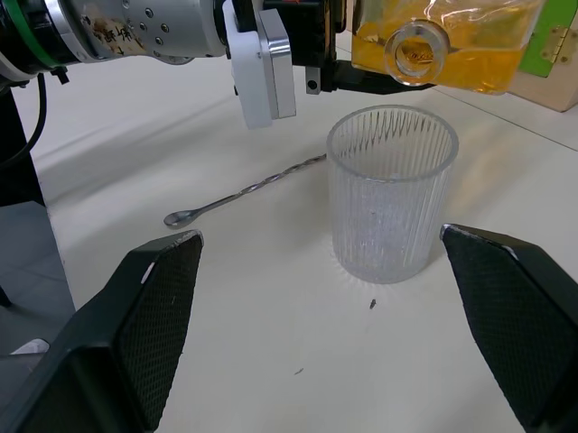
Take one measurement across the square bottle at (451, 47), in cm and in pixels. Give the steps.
Physical size ≈ 7.7 cm
Endpoints: (352, 47), (526, 47)
Apparent size = 526 - 352 = 174 px
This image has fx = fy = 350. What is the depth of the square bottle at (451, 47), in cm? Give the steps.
Distance = focal length * physical size / apparent size = 350 * 7.7 / 174 = 15.5 cm
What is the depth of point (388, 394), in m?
0.189
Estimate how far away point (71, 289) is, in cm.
25.9
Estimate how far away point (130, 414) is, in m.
0.062
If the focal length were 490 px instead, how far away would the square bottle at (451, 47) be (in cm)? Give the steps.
Distance = focal length * physical size / apparent size = 490 * 7.7 / 174 = 21.7 cm
